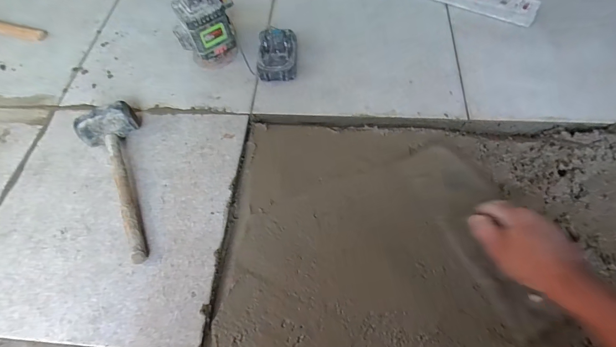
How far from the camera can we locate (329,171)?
53.5 cm

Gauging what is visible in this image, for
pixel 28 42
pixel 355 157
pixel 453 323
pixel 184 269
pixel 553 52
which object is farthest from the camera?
pixel 28 42

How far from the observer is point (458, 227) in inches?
18.45

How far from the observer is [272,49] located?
61.8 cm

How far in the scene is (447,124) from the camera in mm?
575

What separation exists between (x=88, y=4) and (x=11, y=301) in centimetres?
72.8

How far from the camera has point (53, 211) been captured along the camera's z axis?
0.53 meters

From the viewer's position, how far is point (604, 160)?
513 millimetres

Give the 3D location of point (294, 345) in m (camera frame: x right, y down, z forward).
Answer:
(-0.017, 0.228, 0.415)

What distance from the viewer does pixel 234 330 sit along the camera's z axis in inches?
16.77

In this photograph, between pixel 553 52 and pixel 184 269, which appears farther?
pixel 553 52

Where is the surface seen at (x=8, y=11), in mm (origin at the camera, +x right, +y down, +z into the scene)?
(-767, -415, 802)

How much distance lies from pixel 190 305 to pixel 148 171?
0.795 feet

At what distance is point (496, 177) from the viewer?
51.4 centimetres

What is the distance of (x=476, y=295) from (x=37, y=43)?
104.1 centimetres

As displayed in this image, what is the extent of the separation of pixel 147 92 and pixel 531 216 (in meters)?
0.69

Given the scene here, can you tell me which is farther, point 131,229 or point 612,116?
point 612,116

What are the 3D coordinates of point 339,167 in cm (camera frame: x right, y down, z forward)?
(5.5, -1.1, 53.7)

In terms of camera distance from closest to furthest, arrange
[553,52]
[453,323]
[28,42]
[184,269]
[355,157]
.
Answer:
[453,323]
[184,269]
[355,157]
[553,52]
[28,42]

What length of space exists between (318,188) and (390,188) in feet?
0.39

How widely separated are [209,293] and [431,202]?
0.36 metres

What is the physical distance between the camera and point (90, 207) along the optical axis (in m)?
0.53

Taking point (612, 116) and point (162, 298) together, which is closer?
point (162, 298)
